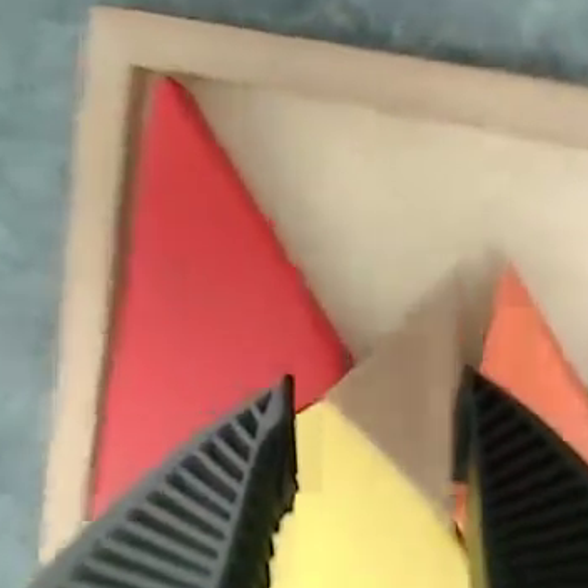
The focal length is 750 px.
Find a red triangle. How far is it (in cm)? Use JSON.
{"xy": [201, 309], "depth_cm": 15.1}
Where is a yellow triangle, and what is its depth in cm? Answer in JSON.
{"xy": [368, 518], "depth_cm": 15.2}
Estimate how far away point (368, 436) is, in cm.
14.6
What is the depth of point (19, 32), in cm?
15.8
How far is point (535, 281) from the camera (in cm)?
14.4
